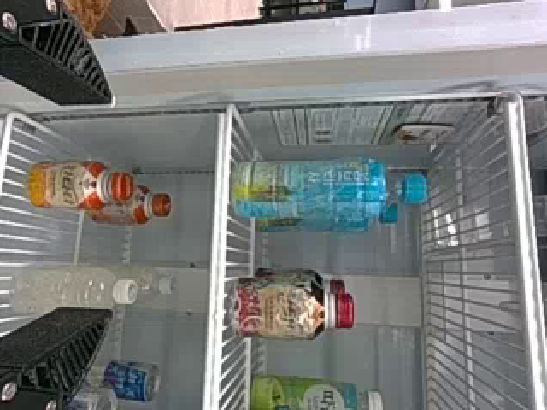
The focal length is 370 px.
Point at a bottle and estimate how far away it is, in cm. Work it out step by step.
Location: (69, 183)
Endpoints: (26, 185), (134, 185)
Apparent size = 134 - 26 = 108 px
Real size ≈ 13.3 cm
Depth = focal length × real size / apparent size = 370 × 13.3 / 108 = 45.6 cm
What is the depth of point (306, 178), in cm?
39.4
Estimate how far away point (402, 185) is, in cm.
38.8
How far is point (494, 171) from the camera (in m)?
0.391
